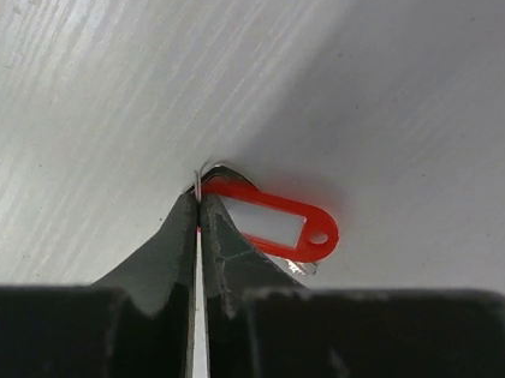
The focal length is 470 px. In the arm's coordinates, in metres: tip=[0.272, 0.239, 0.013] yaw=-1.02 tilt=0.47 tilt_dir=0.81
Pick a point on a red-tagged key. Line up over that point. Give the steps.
Red-tagged key: at (277, 223)
Going straight down, the gripper lands at: (201, 195)
Error right in the picture ≈ 0.025 m
Error up in the picture ≈ -0.009 m
Picture right, in the arm's axes = (cos(yaw), sin(yaw)) = (cos(-1.02), sin(-1.02)) = (0.523, -0.852)
Picture up, in the arm's axes = (-sin(yaw), cos(yaw)) = (0.852, 0.523)
Move = error right × picture right + error up × picture up = 0.025 × (0.523, -0.852) + (-0.009) × (0.852, 0.523) = (0.005, -0.026) m
New position = tip + move = (0.272, 0.239) + (0.005, -0.026) = (0.277, 0.213) m
Distance to move = √(0.005² + (-0.026)²) = 0.026 m
Lined up already (within 0.02 m)? 0.026 ≥ 0.02, so no
